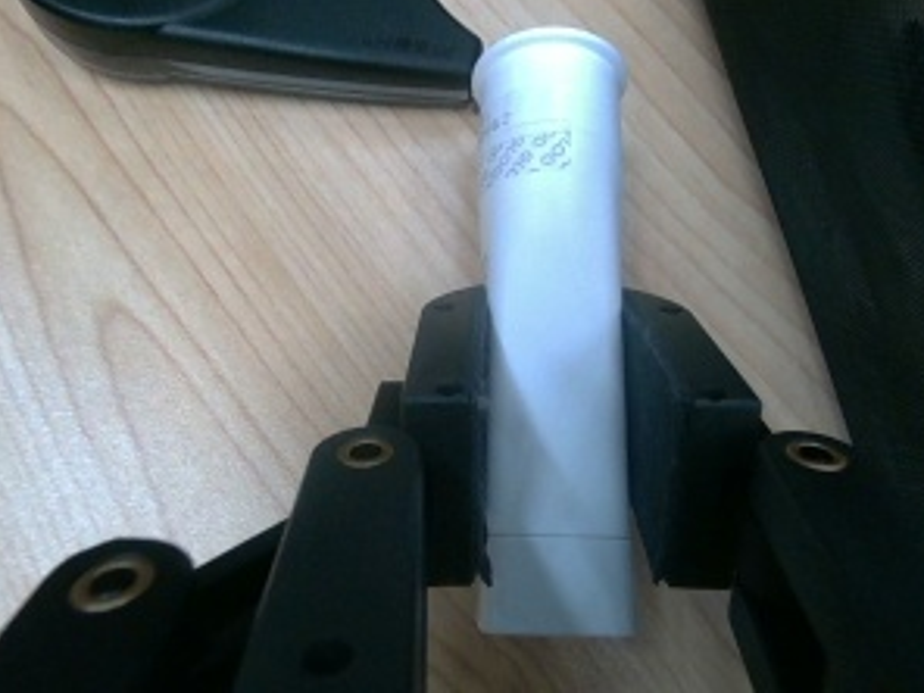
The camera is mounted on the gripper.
How much is the width of the white tube (centimeters)? Just the number. -> 1.7
For this image, determine the depth of the white tube. Report lengths in centimeters. Just the number. -> 9.5
length the white tube please
Report lengths in centimeters. Just the number. -> 8.0
